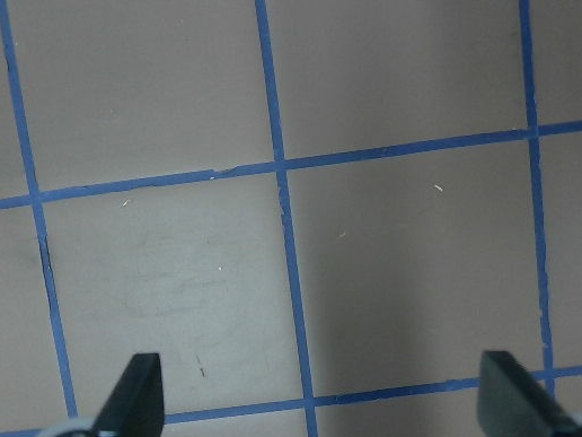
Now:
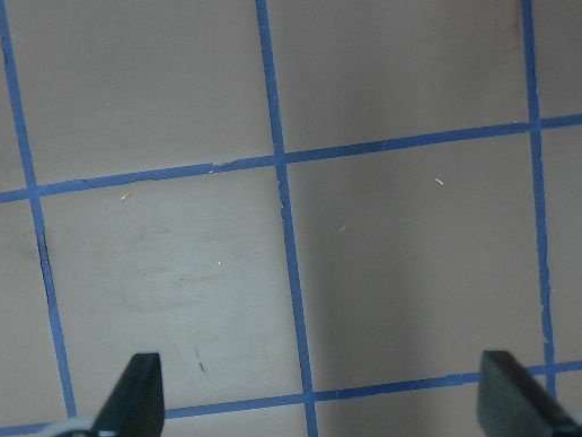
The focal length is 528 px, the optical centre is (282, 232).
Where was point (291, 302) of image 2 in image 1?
[291, 307]
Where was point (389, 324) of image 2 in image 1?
[389, 329]
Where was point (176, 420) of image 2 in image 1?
[177, 425]
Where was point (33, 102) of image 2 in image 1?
[35, 109]
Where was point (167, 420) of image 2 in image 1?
[168, 425]
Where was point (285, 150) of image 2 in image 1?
[286, 157]
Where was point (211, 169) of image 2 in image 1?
[212, 176]
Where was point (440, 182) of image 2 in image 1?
[439, 188]
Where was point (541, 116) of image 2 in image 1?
[540, 123]
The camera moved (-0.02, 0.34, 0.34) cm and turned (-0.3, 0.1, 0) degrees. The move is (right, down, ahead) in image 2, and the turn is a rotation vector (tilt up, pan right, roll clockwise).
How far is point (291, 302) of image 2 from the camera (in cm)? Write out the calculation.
In image 1: (291, 307)
Lens distortion: small
Without the rotation = (291, 307) rotated by (0.3, -0.1, 0) degrees = (290, 304)
Shift in y = 304 - 302 = 2 px, too small to triangulate
Depth by eye: about 51.4 cm
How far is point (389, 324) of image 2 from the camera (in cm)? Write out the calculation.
In image 1: (389, 329)
Lens distortion: small
Without the rotation = (389, 329) rotated by (0.3, -0.1, 0) degrees = (388, 326)
Shift in y = 326 - 324 = 2 px, too small to triangulate
Depth by eye: about 51.5 cm
